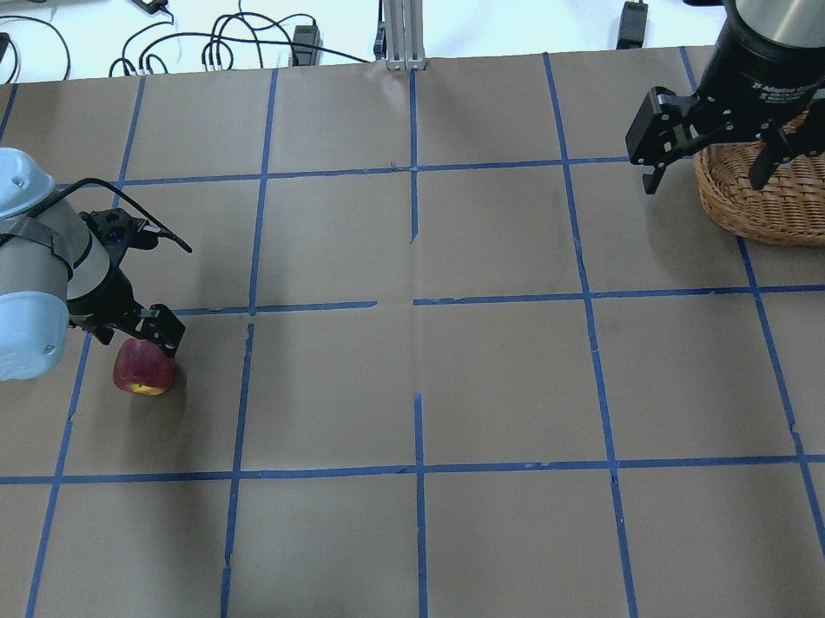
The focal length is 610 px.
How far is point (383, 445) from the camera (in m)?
0.799
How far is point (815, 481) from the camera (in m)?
0.755
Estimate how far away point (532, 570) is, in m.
0.728
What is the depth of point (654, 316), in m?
0.857
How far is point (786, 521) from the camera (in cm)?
74.0
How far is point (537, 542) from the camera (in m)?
0.742
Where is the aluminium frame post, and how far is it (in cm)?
(404, 21), 97.4 cm
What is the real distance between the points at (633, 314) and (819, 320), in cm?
24.9
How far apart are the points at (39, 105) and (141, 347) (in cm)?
59.4
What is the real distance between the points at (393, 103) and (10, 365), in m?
0.742
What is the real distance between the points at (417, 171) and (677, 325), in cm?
45.7
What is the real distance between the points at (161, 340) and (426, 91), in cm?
61.3
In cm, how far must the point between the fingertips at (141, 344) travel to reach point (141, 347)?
0.7
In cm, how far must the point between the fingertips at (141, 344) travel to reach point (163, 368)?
4.4
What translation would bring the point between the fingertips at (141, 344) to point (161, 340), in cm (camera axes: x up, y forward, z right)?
0.7, -5.4, 4.9
